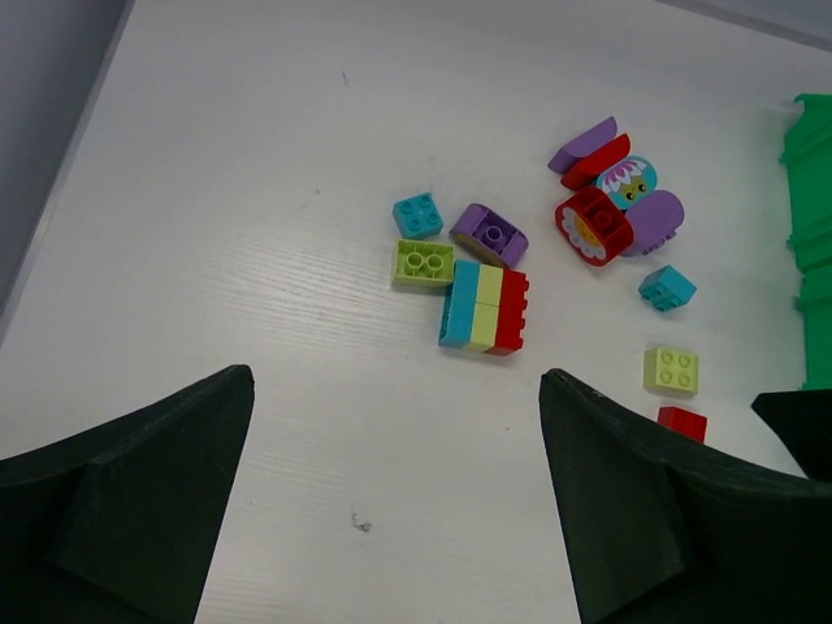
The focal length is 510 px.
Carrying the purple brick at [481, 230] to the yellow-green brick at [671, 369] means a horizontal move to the right in the frame.
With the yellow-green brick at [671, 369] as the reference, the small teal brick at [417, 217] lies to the left in the picture.
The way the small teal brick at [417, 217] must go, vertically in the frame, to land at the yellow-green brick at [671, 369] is down.
